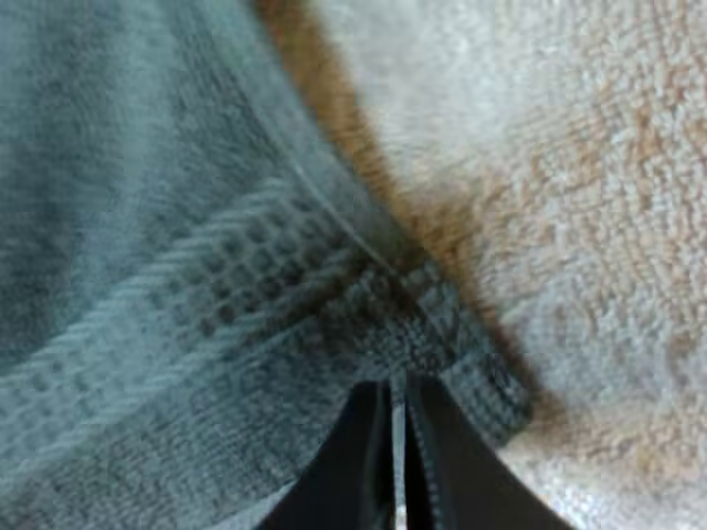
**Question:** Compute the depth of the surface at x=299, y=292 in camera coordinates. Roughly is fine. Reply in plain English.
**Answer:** The distance from the camera to the surface at x=299, y=292 comes out to 0.14 meters.

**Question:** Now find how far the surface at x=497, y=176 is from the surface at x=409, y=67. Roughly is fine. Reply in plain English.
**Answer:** The distance of the surface at x=409, y=67 from the surface at x=497, y=176 is about 0.03 meters.

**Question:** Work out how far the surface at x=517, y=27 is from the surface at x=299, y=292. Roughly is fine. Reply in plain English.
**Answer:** The surface at x=299, y=292 lies at a distance from the surface at x=517, y=27 of about 0.06 meters.

